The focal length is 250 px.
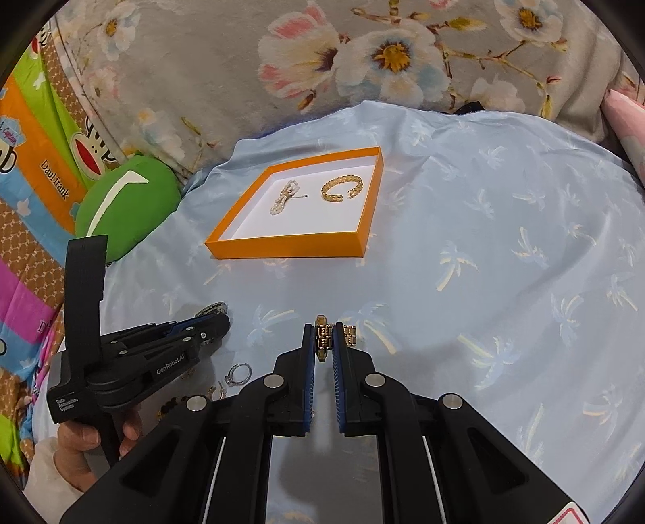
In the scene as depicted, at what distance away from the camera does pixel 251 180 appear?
1.501 ft

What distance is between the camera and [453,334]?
15.8 centimetres

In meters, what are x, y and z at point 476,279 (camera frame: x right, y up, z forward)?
(0.127, -0.007, 0.181)

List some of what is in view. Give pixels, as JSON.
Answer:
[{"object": "colourful sheet", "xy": [36, 161]}]

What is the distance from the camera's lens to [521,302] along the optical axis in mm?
150

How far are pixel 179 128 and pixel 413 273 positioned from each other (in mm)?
620

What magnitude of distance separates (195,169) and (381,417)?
28.13 inches

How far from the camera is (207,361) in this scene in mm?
205

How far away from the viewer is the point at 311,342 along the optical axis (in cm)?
10.3

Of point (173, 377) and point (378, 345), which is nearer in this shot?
point (173, 377)

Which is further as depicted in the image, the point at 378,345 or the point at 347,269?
the point at 347,269

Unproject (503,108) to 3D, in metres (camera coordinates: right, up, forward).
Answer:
(0.367, 0.333, 0.328)

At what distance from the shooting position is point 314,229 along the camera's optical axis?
0.969 feet

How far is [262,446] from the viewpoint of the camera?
5.1cm

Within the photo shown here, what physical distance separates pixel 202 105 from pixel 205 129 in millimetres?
66

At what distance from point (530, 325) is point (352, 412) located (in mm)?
160

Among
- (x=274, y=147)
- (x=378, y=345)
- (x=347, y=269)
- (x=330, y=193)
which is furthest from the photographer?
(x=274, y=147)

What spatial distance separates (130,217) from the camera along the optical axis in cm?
48.2
